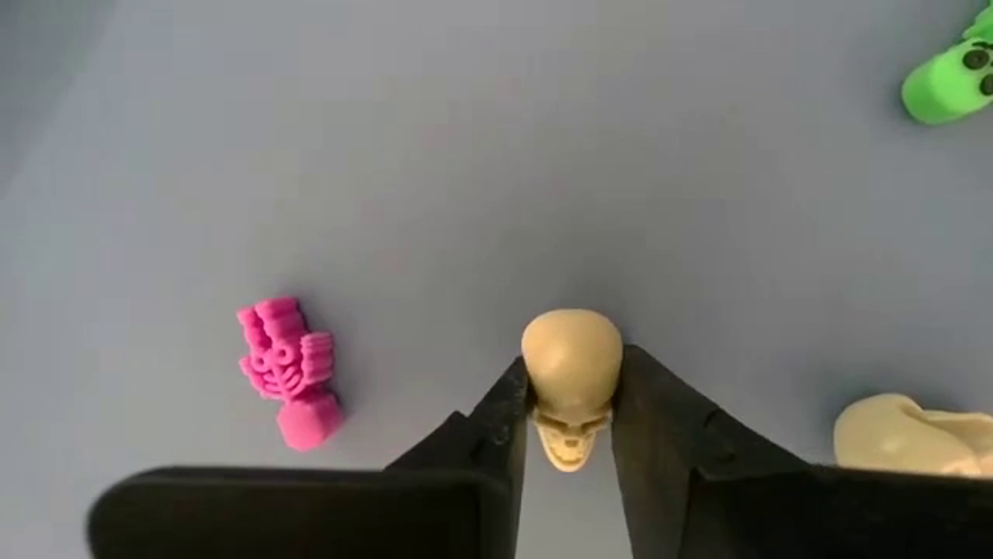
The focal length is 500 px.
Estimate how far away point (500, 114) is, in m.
0.101
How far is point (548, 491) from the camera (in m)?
0.114
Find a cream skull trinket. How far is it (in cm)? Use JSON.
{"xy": [573, 365], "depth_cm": 9.1}
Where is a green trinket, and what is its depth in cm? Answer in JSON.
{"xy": [947, 81], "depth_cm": 8.0}
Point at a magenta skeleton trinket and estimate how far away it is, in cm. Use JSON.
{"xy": [287, 370], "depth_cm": 10.9}
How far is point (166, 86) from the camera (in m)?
0.112
